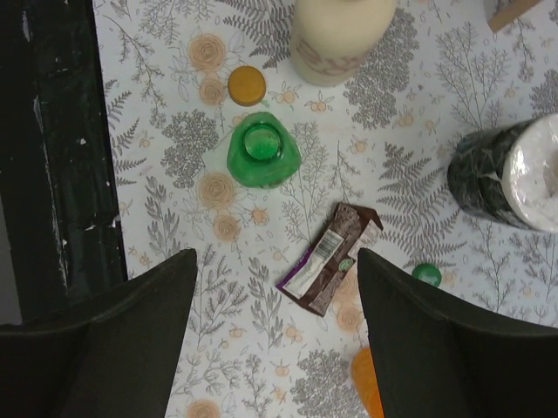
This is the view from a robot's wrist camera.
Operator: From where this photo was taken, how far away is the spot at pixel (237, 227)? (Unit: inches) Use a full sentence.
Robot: The estimated depth of the spot at pixel (237, 227) from the camera is 14.8 inches.
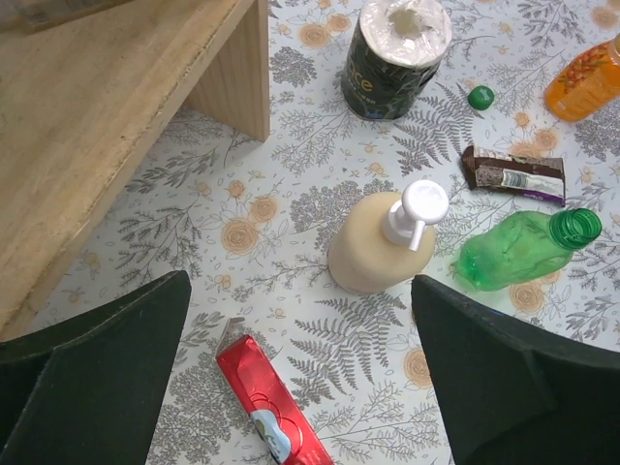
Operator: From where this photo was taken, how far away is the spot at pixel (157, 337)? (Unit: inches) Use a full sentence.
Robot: The estimated depth of the spot at pixel (157, 337) from the camera is 4.7 inches.
